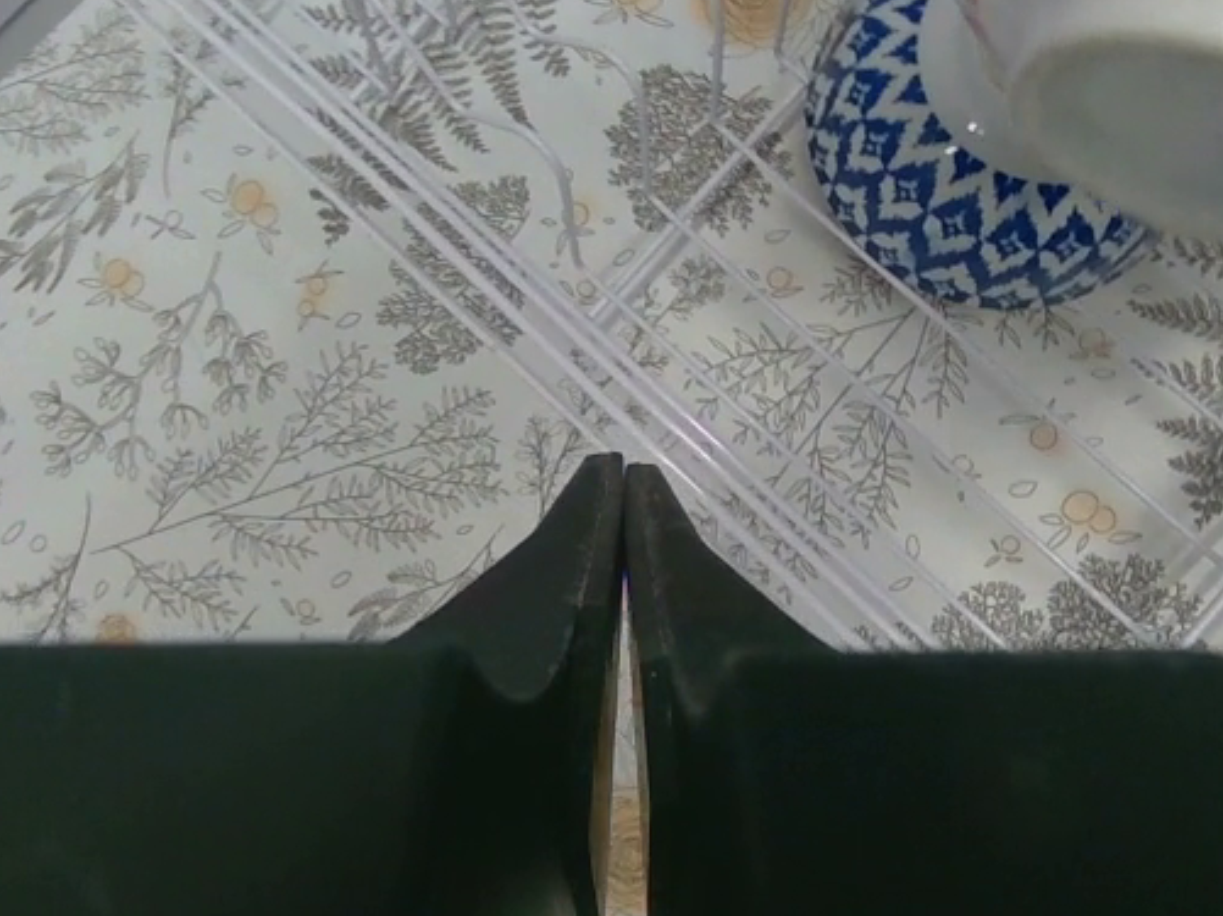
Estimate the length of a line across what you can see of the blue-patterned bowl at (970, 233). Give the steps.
True size ~ 9.9 cm
Opposite edges: (842, 23), (1052, 302)
Size in pixels = sqrt((1052 - 842)**2 + (302 - 23)**2) = 349 px
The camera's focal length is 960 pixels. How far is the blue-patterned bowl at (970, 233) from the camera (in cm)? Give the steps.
Distance from the camera = focal length * true size / size in pixels = 960 * 9.9 / 349 = 27.2 cm
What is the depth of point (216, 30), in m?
0.355
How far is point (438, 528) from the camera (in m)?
0.325
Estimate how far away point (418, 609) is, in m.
0.324
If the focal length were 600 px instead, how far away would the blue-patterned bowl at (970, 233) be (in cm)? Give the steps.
Distance from the camera = focal length * true size / size in pixels = 600 * 9.9 / 349 = 17.0 cm
